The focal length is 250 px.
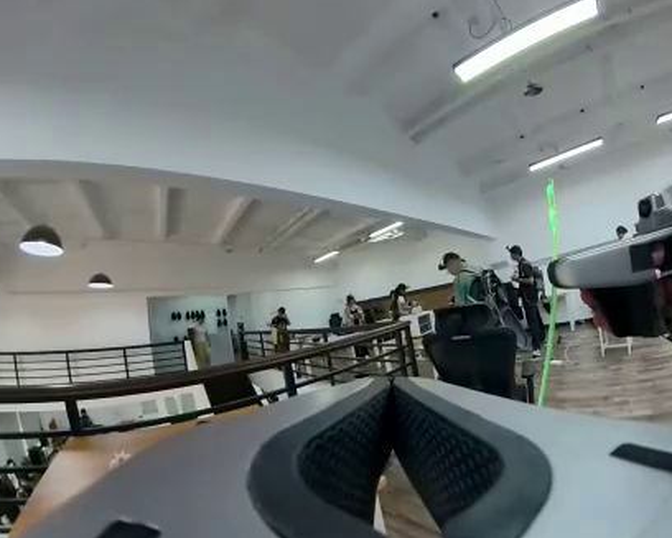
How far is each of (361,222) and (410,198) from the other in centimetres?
297.2

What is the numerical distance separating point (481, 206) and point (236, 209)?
480.1 centimetres

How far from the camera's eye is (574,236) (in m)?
3.119

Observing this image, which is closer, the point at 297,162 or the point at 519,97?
the point at 297,162

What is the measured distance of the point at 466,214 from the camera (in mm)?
3505

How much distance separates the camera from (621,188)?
7.900 feet

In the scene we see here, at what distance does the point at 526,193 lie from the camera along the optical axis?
374.9cm

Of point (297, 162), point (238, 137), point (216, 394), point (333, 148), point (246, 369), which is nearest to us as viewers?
point (246, 369)

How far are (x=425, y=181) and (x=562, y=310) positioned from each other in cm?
348.3

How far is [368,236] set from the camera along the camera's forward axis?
5.567 metres

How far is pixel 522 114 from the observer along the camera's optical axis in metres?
2.446

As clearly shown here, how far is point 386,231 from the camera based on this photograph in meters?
5.286

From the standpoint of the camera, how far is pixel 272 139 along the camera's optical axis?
1.790 metres

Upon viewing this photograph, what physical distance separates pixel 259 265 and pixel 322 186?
4835mm

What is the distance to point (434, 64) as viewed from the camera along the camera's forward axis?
6.633 feet

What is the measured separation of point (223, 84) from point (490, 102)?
2.995 meters

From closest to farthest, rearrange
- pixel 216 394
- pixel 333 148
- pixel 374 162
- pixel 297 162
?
pixel 297 162, pixel 333 148, pixel 374 162, pixel 216 394

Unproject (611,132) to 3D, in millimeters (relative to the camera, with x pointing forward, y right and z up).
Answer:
(2276, 4644, 2424)

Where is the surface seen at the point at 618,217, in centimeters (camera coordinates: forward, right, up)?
(249.9, 475.5, 85.3)

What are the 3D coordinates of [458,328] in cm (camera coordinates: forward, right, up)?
(115.7, 61.9, -31.6)

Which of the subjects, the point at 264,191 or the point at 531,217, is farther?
the point at 531,217

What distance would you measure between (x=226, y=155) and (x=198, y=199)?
12.026 ft

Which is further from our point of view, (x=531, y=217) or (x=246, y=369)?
(x=531, y=217)
